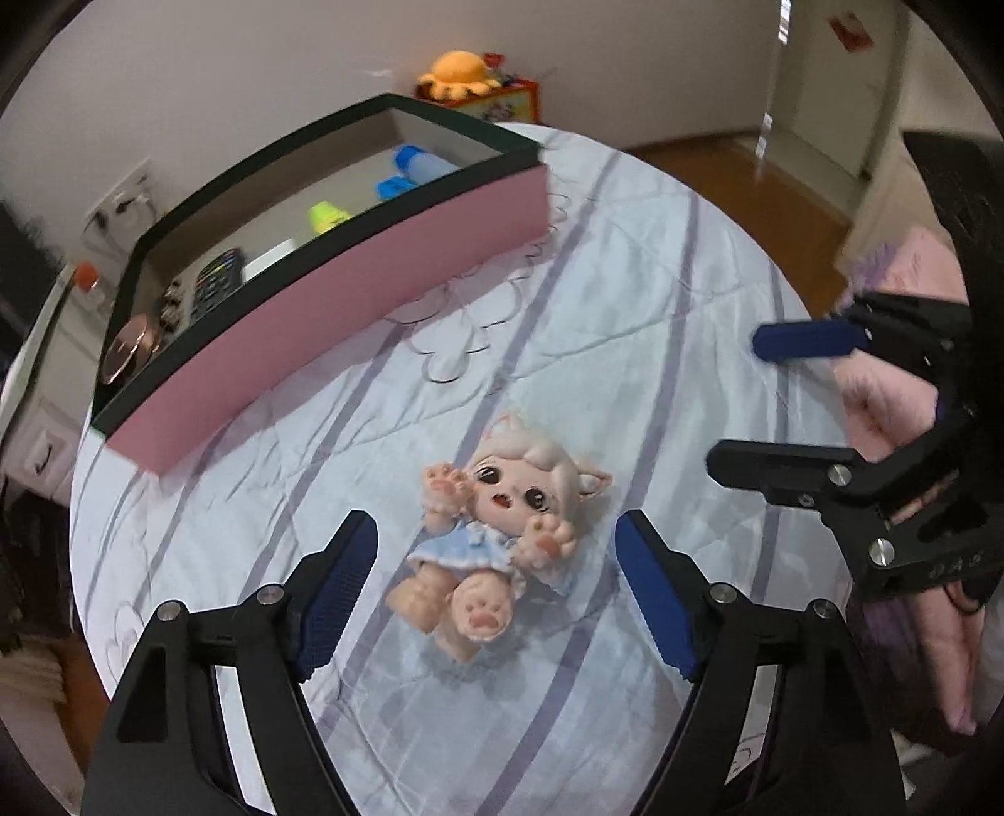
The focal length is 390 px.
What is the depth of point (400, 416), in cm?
16.2
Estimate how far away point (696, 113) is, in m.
1.442
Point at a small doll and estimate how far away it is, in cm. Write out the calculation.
Position in the image: (496, 520)
Endpoints: (422, 498), (552, 579)
Size in the image = sqrt((552 - 422)**2 + (579 - 498)**2) = 153 px
Actual size ~ 4.3 cm
Depth = focal length * actual size / size in the image = 390 * 4.3 / 153 = 11.0 cm
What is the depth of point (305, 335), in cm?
17.1
